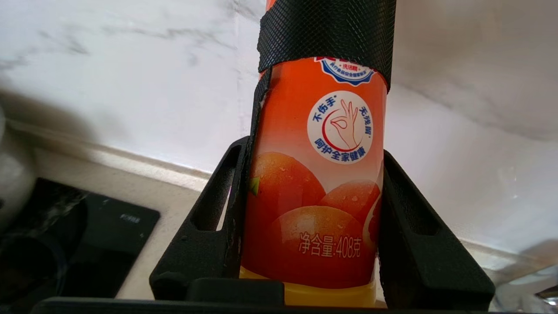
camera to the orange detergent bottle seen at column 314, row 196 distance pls About 3.7 inches.
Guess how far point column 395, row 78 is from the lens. About 8.3 inches.
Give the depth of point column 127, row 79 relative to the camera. About 11.1 inches.
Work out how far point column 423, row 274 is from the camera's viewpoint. About 3.0 inches.
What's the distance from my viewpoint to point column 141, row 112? About 12.8 inches.
